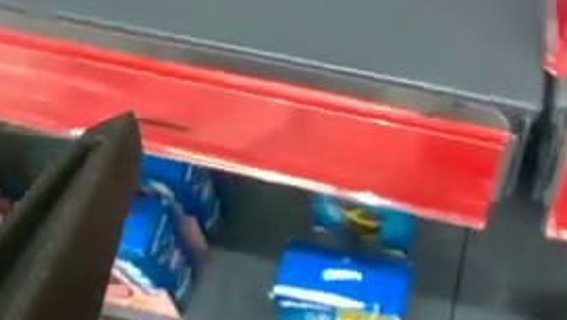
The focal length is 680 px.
Query: Of pixel <476, 23> and pixel <214, 181>, which one is farther from the camera?
Result: pixel <214, 181>
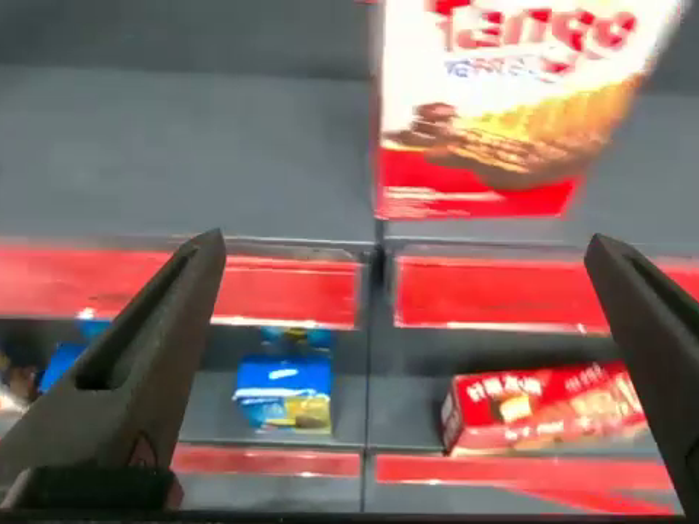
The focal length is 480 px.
Query: Of the wafer box near <494, 102> and pixel <685, 256>, which one is farther from the camera?
Result: pixel <685, 256>
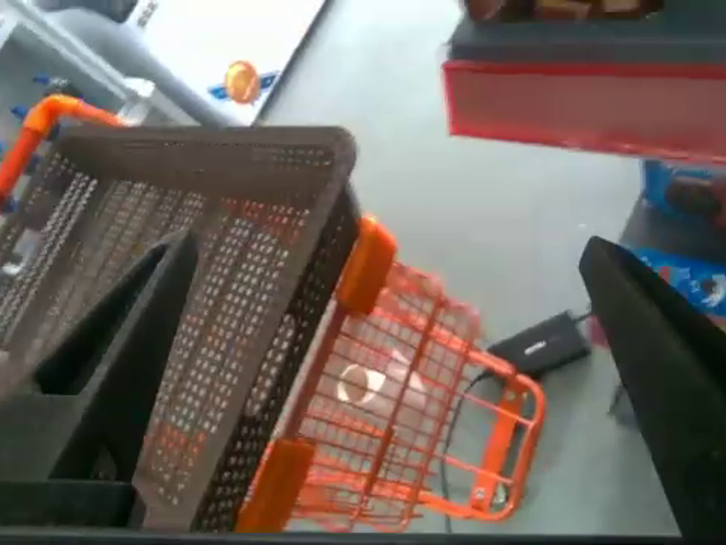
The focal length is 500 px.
Query: Of pixel <723, 38> and pixel <23, 436>, which one is farther from the camera?
Result: pixel <723, 38>
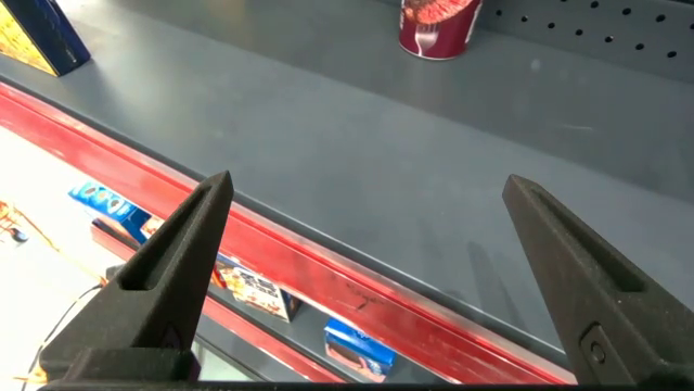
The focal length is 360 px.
Query: Of the grey shelf board near <435, 152> and pixel <553, 225>, which one is farther from the camera?
Result: the grey shelf board near <435, 152>
